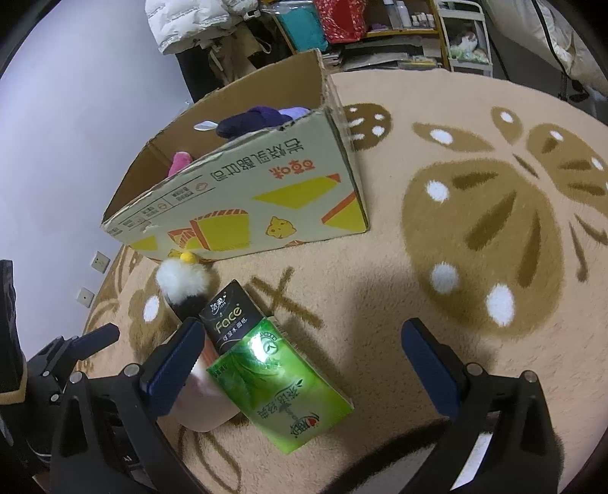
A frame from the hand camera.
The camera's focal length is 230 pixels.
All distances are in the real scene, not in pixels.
Between the spot at (194, 338) and the spot at (255, 382), the distance is 4.3 cm.
The distance between the lens and the spot at (255, 382) is 11.2 cm.
The additional distance from the camera to the spot at (203, 312), beyond the spot at (194, 338), is 8.3 cm.
The z-distance from the camera to the spot at (122, 280) is 33.4 cm.
The estimated depth of the spot at (119, 342) from the camera is 23.4 cm.
The depth of the spot at (219, 140) exceeds that of the spot at (176, 318) by 4.1 cm.
Going straight from the spot at (119, 342) to the spot at (176, 318) covers 14.1 cm.
